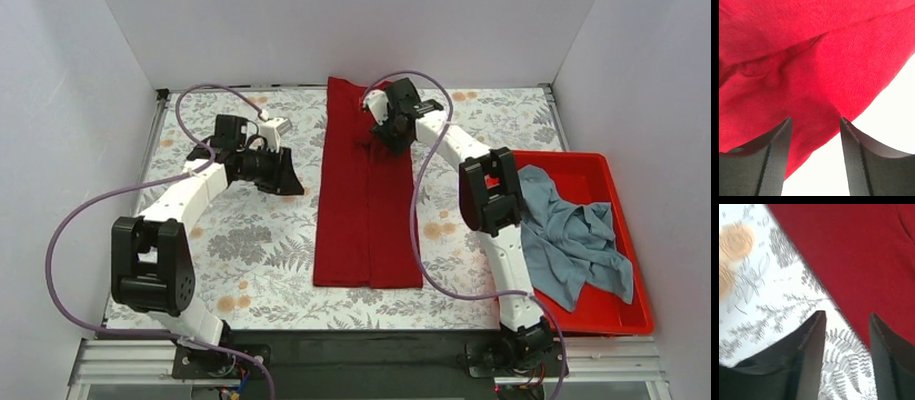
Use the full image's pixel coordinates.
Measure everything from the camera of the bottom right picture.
(1) In terms of distance from the camera, does the point at (901, 317) exceed the dark red t-shirt seen at (866, 227)?
Solution: yes
(2) Which is the far one, the point at (730, 286) or the point at (817, 370)?
Solution: point at (730, 286)
(3) How far off is the point at (736, 230) from whoever took this picture, in mm? Leave out the unit.
Solution: 229
(4) In three-dimensional space, how far apart are the dark red t-shirt seen at (866, 227) and the point at (733, 266), in mm? Leave out the unit.
Solution: 142
(5) What depth would a depth sensor at the camera report for the point at (733, 266), in mm? Leave out the unit.
Solution: 232
(6) distance from camera to the point at (791, 327), in mm? Leave out the unit.
Solution: 260
